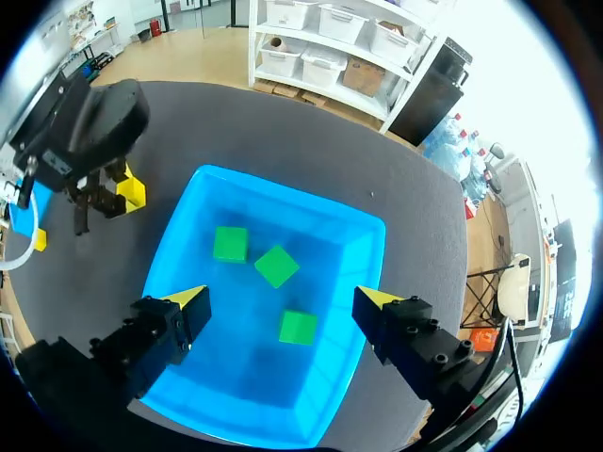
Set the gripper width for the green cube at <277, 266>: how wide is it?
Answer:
2.9 centimetres
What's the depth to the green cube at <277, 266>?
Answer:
16.8 centimetres
